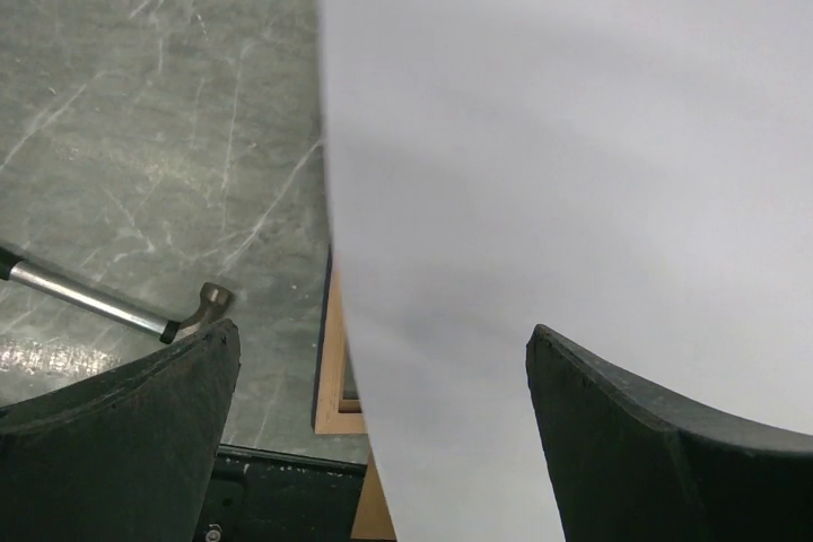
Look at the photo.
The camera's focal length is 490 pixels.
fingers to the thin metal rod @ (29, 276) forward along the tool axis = 9.2 cm
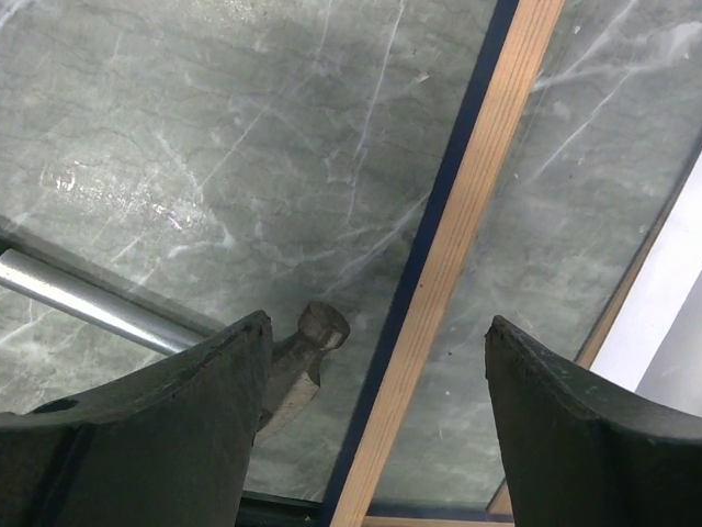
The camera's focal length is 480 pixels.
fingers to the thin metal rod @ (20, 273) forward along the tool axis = 1.3 cm
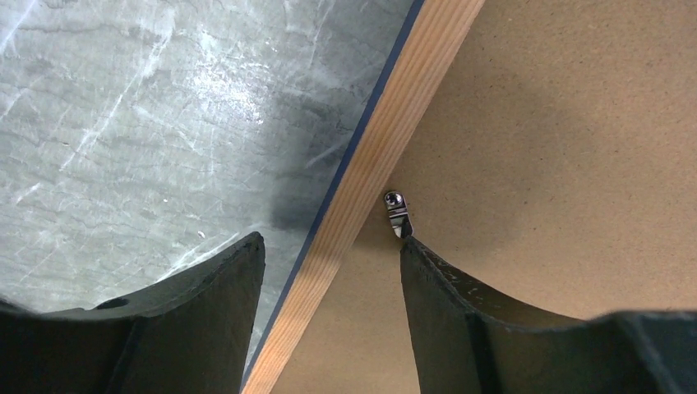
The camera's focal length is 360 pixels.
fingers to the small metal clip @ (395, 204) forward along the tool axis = 0.9 cm
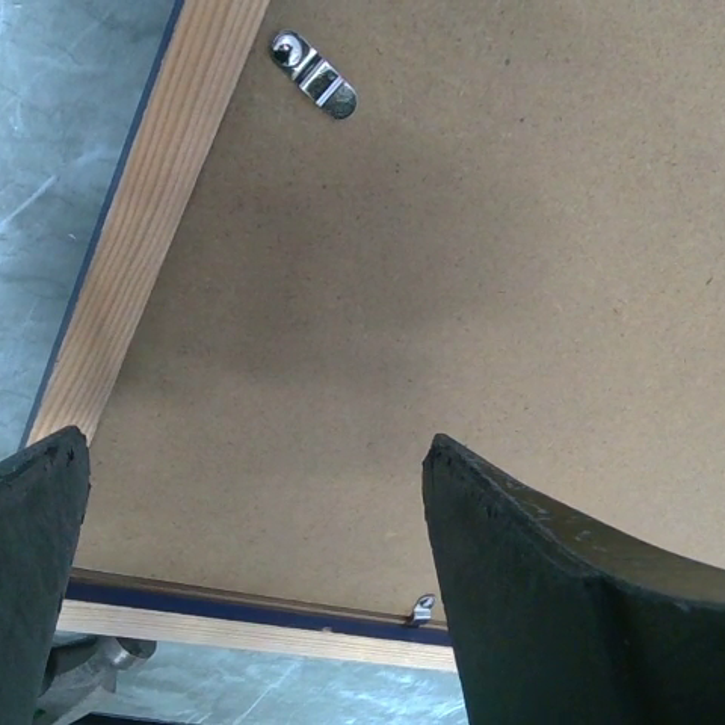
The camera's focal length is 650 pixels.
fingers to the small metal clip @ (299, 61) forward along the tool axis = 6.6 cm
